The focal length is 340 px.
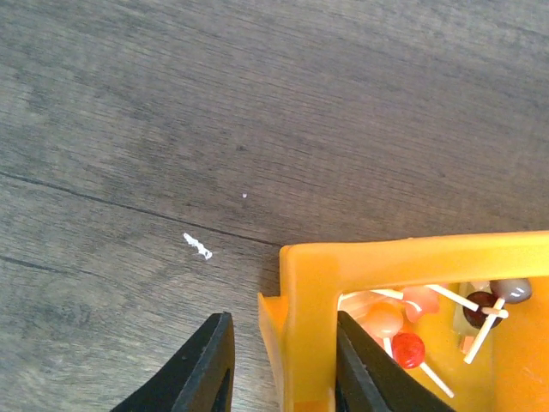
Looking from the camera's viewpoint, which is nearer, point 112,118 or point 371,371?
point 371,371

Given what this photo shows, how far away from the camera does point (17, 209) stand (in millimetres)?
133

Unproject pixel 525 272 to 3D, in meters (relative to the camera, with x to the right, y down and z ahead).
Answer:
(0.057, 0.015, 0.077)

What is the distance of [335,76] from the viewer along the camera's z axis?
0.15 meters

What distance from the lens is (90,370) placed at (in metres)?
0.14

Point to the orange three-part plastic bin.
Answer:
(310,283)

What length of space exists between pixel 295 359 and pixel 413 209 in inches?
4.27

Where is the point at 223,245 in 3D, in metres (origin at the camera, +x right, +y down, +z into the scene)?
(-0.023, 0.016, 0.144)

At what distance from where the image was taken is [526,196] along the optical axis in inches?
6.44

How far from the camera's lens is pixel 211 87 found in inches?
5.66

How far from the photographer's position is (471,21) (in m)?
0.16

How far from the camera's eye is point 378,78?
0.505 ft

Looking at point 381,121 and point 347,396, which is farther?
point 381,121

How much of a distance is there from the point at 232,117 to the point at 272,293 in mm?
79

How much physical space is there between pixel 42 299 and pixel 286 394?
0.379 ft

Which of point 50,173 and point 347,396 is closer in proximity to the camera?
point 347,396

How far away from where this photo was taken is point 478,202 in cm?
16.0

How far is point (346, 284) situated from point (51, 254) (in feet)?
0.41
